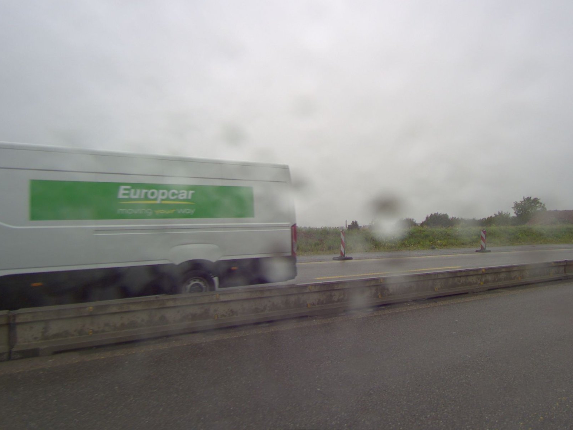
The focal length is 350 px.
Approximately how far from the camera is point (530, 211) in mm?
7984

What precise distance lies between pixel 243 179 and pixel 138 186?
1764mm

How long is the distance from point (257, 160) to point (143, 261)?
8.61 feet

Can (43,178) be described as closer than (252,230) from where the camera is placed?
Yes

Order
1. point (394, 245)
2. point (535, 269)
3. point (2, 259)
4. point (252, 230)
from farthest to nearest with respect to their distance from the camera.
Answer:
point (394, 245), point (535, 269), point (252, 230), point (2, 259)

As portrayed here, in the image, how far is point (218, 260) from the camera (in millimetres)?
6212

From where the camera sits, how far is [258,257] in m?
6.62

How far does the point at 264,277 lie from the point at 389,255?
34.0 ft

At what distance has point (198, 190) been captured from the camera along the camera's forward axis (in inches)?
242

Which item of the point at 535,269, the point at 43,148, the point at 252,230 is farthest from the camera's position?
the point at 535,269

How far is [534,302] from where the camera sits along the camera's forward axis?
7755mm

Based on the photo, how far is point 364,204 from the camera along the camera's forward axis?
7.32 metres

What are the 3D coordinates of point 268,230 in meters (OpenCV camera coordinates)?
(-0.33, 0.27, 6.70)

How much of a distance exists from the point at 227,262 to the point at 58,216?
257 cm

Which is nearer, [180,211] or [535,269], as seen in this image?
[180,211]

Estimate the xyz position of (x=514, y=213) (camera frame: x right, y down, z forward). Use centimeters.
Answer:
(1260, -9, 1872)

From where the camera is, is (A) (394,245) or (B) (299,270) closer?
(B) (299,270)

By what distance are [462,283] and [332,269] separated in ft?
9.61

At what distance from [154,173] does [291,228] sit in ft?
8.60

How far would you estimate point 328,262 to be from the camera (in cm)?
726

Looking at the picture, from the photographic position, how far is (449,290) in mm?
7180

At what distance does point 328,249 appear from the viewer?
727cm

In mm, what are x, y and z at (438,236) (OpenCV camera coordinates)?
(12761, 1753, 28852)
